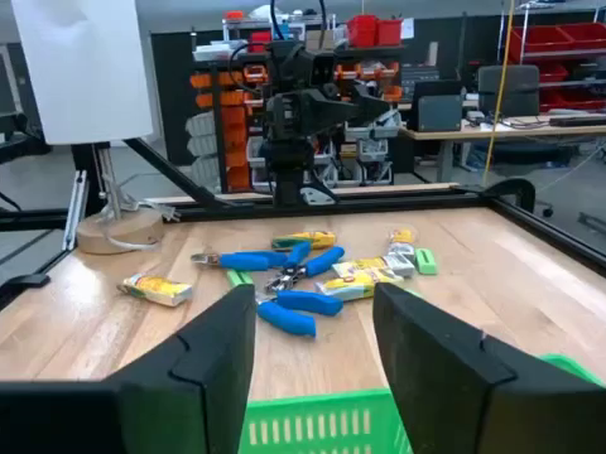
(1) Does the camera see pixel (x=283, y=360) from a shorter distance than pixel (x=336, y=290)?
Solution: yep
(2) Does the camera see pixel (x=296, y=120) from a shorter distance than pixel (x=298, y=370)?
Solution: nope
(3) Does the camera see pixel (x=164, y=124) from a shorter distance than pixel (x=80, y=28)?
Solution: nope
(4) I'm wondering how far pixel (x=432, y=52) is from pixel (x=164, y=124). I need it in millimeters. Digits only.
Solution: 3170
(5) Distance between pixel (x=298, y=370) and pixel (x=283, y=360) please
I need it in millimeters. Digits only.
Solution: 20
(6) In this image, is pixel (x=432, y=52) over 3000 millimeters away from the camera?
Solution: yep
(7) Checking: how far is pixel (x=336, y=290) from pixel (x=296, y=120)? I need it in millimeters. Digits only.
Solution: 246
